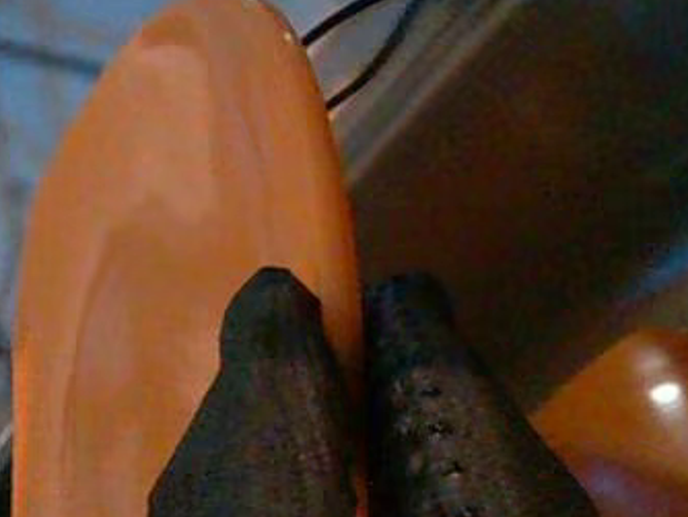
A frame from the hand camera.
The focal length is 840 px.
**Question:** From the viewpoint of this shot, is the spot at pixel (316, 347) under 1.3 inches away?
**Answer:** no

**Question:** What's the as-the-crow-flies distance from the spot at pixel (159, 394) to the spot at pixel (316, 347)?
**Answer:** around 4.5 inches

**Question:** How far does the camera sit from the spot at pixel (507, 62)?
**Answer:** around 14.9 inches

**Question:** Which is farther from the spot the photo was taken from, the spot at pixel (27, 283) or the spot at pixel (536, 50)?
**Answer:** the spot at pixel (536, 50)

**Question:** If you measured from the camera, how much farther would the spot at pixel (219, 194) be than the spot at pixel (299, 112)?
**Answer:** around 2.2 inches

